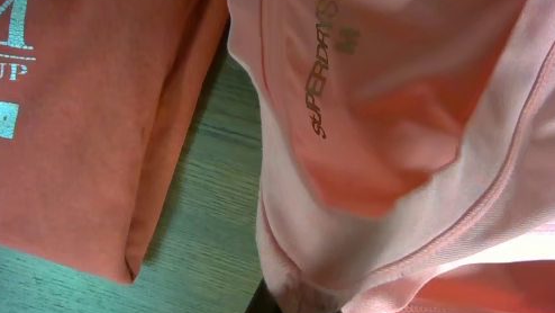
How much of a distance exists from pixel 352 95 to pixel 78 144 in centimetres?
11.5

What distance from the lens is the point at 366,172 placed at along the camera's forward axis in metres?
0.13

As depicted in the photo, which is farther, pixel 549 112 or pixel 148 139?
pixel 148 139

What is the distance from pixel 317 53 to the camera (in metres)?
0.14

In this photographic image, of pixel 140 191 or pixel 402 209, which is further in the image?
pixel 140 191

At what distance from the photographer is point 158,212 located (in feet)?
0.61

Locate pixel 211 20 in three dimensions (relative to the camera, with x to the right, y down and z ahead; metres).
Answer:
(-0.027, -0.055, 0.149)

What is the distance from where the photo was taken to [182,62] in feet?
0.51

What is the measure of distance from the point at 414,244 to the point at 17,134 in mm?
165

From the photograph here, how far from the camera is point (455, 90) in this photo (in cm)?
14.0

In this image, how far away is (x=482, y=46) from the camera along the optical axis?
0.449 feet

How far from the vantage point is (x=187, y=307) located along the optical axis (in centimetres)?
20.5

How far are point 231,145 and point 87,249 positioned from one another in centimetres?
8.2

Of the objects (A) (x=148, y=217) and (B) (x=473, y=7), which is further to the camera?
(A) (x=148, y=217)

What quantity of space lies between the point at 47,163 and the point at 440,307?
7.06 inches

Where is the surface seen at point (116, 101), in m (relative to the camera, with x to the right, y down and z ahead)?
(-0.065, -0.022, 0.151)

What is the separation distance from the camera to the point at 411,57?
14.2 centimetres

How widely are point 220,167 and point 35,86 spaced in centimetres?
8.1

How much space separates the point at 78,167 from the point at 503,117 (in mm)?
169

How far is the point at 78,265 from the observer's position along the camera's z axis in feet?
0.59

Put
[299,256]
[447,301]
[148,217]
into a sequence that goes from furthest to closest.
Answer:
[148,217] → [447,301] → [299,256]

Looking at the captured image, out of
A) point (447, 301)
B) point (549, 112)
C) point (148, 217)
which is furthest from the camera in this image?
point (148, 217)

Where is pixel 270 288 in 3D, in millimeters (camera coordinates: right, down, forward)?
(-1, 28, 78)
